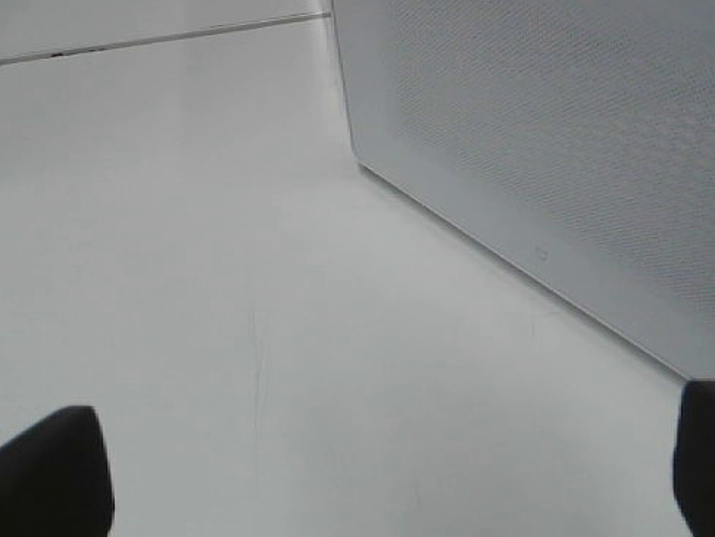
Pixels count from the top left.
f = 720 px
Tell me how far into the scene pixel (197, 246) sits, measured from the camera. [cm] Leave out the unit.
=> 52.5
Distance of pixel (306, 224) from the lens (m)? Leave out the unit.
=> 0.526
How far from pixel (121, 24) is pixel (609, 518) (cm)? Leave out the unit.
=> 63.3
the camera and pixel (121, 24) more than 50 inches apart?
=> no
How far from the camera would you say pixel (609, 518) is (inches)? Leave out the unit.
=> 14.3
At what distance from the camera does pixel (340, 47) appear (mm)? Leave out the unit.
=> 474
